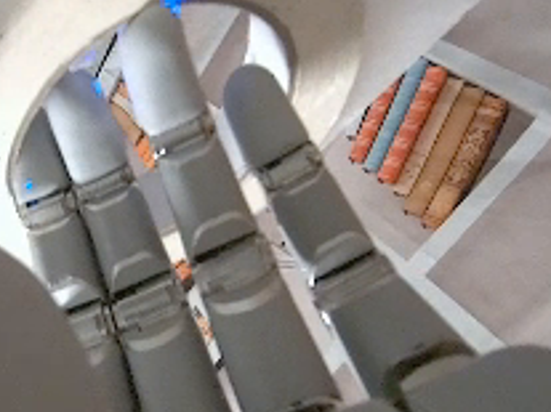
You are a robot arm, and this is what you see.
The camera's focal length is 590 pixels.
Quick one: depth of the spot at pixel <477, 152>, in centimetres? 56.9 cm
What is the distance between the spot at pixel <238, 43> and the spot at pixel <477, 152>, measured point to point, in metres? 0.313 m
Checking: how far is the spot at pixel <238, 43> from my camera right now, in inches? 29.9 in
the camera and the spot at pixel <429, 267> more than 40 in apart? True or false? False
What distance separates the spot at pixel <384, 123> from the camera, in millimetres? 626 mm
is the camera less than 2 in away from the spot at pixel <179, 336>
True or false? False
